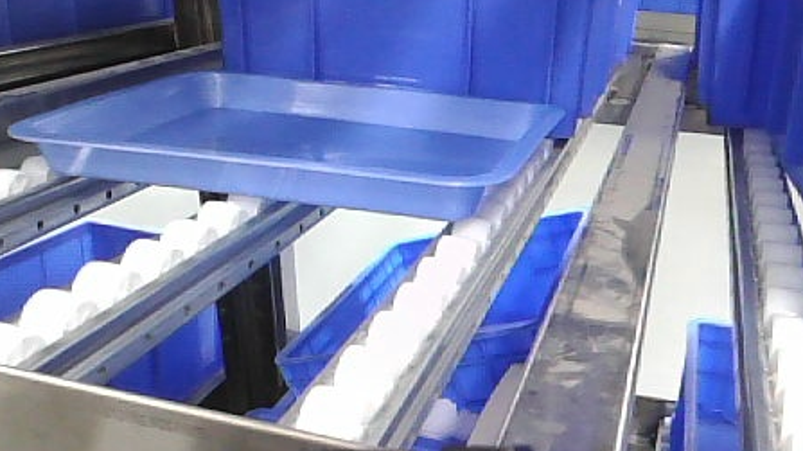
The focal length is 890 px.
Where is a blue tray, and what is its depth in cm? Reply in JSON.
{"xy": [288, 137], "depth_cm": 68.0}
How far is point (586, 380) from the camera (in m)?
0.327
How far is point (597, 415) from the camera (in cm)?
30.5
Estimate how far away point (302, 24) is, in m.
0.789
